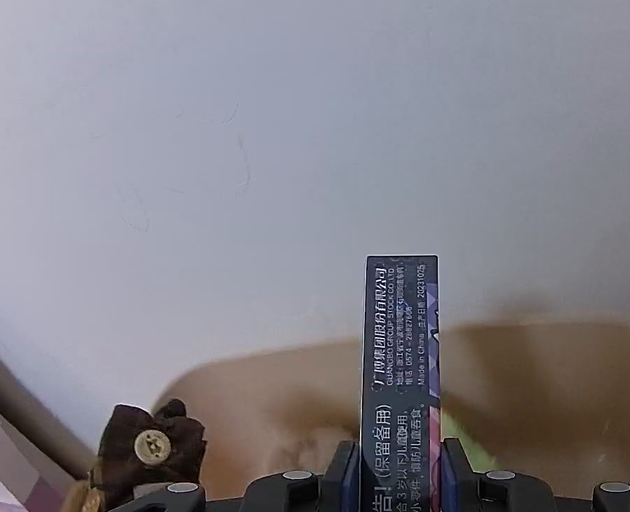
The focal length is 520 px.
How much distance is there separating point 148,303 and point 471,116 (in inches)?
9.26

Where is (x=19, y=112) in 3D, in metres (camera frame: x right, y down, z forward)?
(-0.170, -0.086, 0.258)

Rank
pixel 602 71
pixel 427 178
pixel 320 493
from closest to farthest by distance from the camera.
pixel 320 493, pixel 602 71, pixel 427 178

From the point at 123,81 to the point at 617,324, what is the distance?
0.271 m

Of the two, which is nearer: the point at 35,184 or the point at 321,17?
the point at 321,17

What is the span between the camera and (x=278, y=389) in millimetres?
317

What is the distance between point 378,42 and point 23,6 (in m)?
0.180

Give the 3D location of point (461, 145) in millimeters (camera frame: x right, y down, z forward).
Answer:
(72, -56, 252)

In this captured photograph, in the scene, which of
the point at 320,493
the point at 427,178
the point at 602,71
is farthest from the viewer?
the point at 427,178

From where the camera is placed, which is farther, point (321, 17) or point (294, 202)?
point (294, 202)

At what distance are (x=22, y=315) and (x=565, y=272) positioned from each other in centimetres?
39.9

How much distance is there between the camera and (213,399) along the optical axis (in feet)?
1.071

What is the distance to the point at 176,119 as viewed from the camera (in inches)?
10.04

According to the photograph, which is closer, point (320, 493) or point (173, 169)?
point (320, 493)

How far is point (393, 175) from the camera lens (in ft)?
0.883

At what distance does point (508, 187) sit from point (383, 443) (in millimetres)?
183

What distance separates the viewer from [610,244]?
0.255 m

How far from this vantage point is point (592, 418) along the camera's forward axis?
25.6 cm

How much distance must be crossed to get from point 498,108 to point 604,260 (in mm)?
106

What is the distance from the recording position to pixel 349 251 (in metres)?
0.299

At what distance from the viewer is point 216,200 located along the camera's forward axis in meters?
0.285

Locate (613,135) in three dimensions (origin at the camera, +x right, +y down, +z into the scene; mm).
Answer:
(143, -64, 223)

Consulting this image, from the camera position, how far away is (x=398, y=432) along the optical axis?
0.382 ft
